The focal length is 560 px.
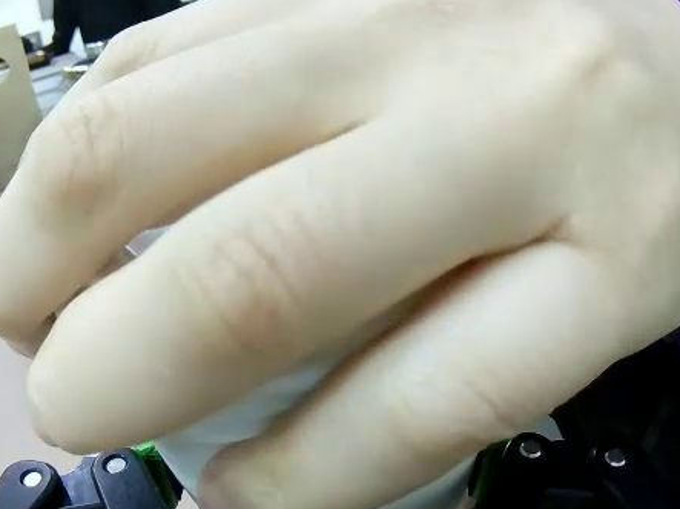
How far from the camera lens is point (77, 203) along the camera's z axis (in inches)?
2.82

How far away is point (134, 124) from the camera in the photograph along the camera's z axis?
7.2 cm

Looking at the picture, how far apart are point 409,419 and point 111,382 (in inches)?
1.58

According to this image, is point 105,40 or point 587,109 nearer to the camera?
point 587,109

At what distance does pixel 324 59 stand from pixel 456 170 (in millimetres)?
24

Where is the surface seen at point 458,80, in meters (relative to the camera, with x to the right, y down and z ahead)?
(0.016, -0.024, 0.073)

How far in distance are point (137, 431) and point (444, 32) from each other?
72 millimetres

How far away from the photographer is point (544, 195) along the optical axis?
71 mm

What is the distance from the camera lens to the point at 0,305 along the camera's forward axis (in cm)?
7.6

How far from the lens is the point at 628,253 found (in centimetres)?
7.3

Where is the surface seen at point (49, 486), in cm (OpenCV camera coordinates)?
(-5.2, 4.4, 8.7)

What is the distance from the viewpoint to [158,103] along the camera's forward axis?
7.2 cm

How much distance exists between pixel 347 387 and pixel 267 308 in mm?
20

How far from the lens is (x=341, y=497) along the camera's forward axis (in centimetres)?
7.9

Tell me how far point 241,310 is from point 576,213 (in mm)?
46

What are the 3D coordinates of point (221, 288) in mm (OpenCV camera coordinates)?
(-14, 4, 65)

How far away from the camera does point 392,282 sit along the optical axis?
70 millimetres

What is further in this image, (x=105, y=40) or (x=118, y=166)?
(x=105, y=40)

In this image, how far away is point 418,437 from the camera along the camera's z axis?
75 mm

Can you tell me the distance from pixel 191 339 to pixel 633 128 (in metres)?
0.069
